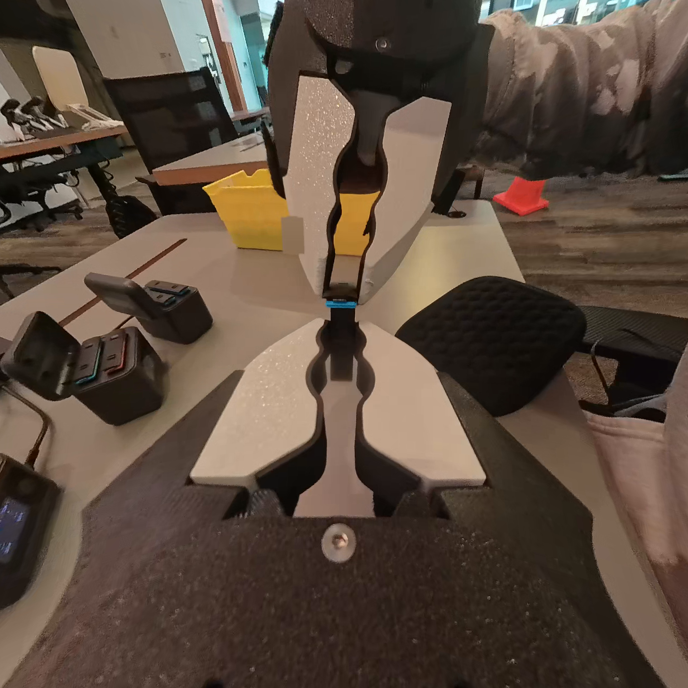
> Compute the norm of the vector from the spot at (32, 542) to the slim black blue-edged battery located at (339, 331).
Looks like 23.8 cm.
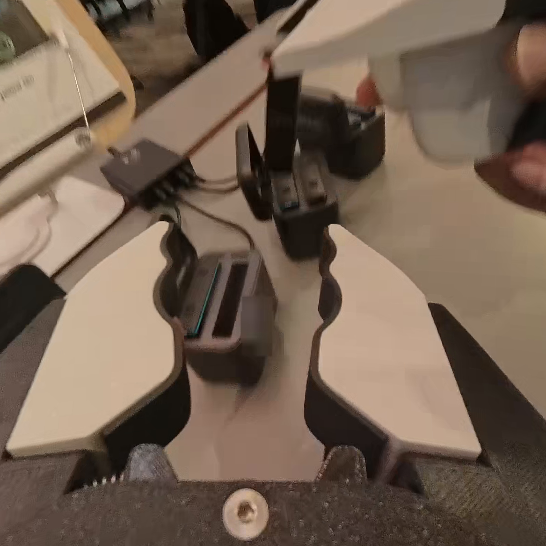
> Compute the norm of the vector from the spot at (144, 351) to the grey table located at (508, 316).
Looks like 23.3 cm.
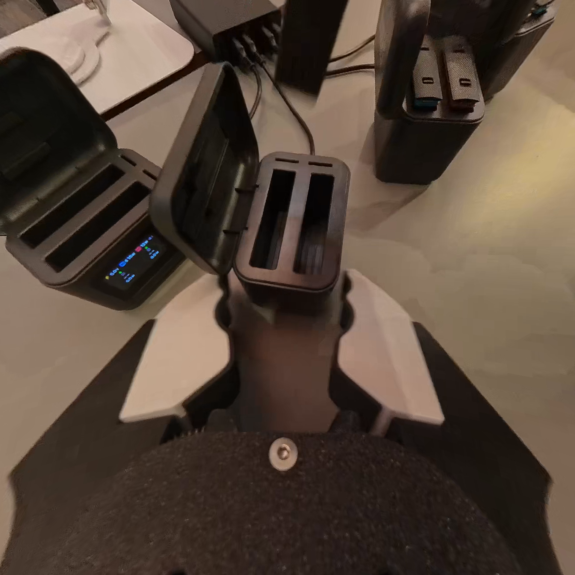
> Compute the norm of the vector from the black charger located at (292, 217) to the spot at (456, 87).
Looks like 11.9 cm.
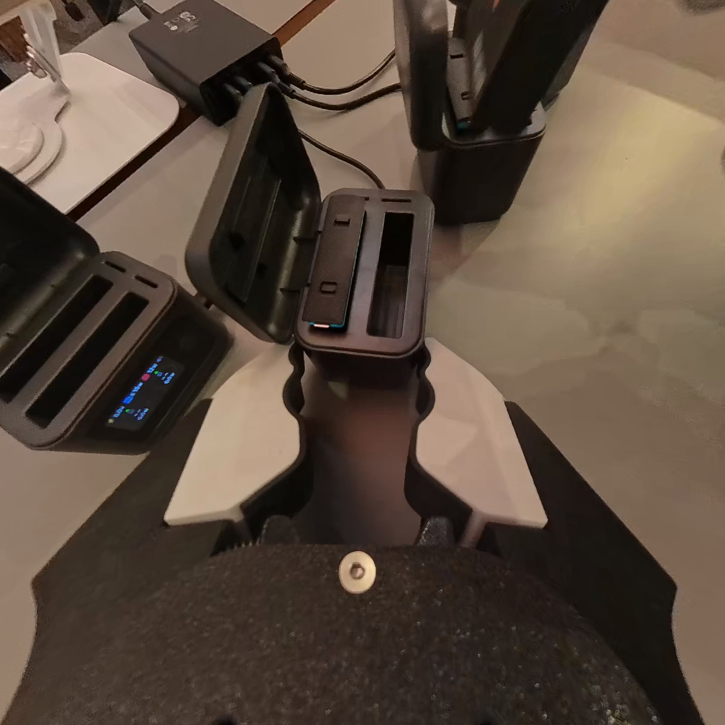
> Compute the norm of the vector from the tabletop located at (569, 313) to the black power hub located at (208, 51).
Looks like 29.4 cm.
